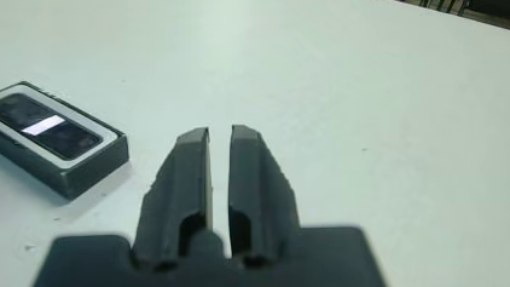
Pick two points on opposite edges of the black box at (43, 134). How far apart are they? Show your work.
True size ≈ 5.2 cm
Edges: (22, 167), (65, 102)
Size in pixels = √((65 - 22)² + (167 - 102)²) = 78 px
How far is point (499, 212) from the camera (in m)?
0.23
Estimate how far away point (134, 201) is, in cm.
21.6
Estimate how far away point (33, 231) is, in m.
0.19
